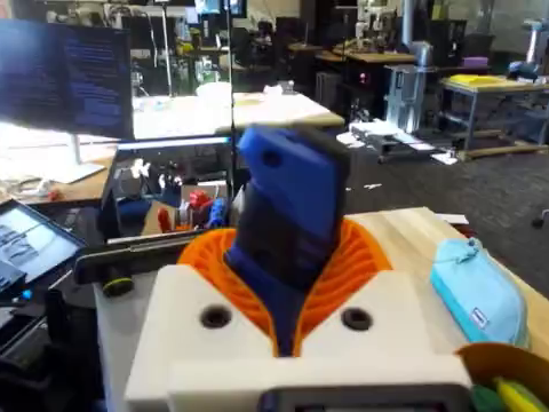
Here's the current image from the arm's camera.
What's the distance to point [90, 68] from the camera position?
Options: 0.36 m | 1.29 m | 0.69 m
1.29 m
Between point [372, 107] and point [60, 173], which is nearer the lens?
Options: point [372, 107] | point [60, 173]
point [60, 173]
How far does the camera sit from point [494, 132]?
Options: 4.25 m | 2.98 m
4.25 m
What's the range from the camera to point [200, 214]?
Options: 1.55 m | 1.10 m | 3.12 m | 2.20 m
1.10 m
